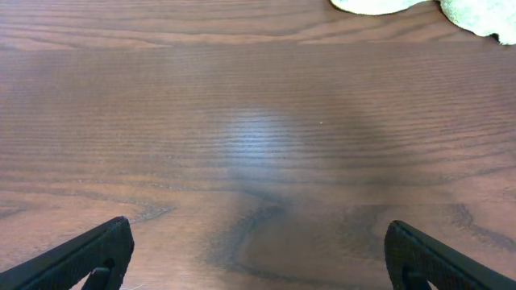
In the left-right direction, how far is the green cloth at column 484, row 16 from the fingers?
24.0 centimetres to the right.
Give the along-axis distance from the fingertip plane to the green cloth at column 484, row 16.
23.5 centimetres.
